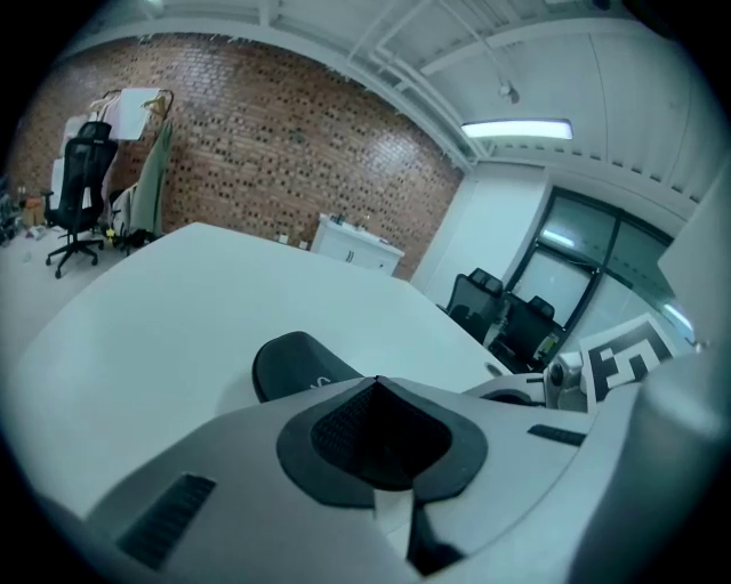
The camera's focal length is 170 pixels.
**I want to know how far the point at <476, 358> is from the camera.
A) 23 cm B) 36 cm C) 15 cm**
B

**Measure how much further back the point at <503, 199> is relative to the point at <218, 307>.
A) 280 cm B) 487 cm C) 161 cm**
C

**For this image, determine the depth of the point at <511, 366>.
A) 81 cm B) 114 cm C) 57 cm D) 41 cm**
B

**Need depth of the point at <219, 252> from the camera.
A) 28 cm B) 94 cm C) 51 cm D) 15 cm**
A

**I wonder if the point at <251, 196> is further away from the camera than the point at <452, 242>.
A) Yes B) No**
B

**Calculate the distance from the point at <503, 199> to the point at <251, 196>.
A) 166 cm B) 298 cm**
B

